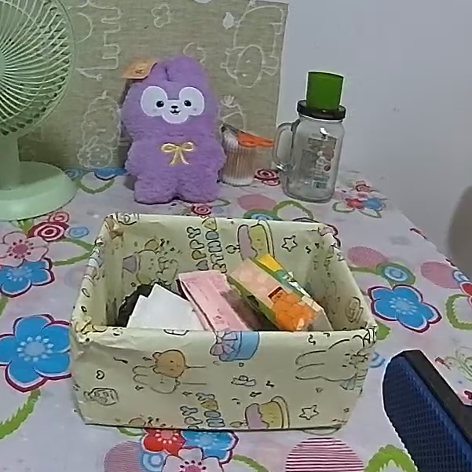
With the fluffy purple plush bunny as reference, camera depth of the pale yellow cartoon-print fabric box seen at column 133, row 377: closer.
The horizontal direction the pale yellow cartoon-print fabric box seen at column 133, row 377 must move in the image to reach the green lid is right.
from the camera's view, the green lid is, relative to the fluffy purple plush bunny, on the right.
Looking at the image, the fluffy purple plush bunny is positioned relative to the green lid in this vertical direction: down.
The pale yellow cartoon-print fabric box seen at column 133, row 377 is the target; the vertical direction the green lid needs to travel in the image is down.
